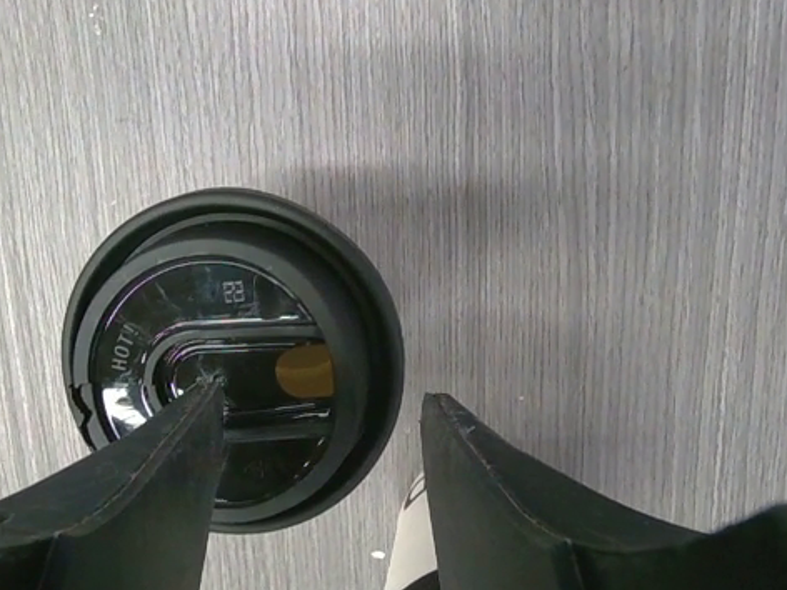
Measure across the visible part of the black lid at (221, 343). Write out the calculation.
Real size ≈ 8.7 cm
Edge pixels: (91, 256), (382, 451)
Apparent size = √((382 - 91)² + (451 - 256)²) = 350 px
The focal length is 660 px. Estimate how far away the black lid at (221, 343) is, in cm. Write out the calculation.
Distance = focal length · real size / apparent size = 660 · 8.7 / 350 = 16.4 cm
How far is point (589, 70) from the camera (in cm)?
24.1
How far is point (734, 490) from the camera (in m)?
0.27
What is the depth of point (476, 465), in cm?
9.5
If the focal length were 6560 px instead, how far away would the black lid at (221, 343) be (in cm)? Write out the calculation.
Distance = focal length · real size / apparent size = 6560 · 8.7 / 350 = 163.1 cm
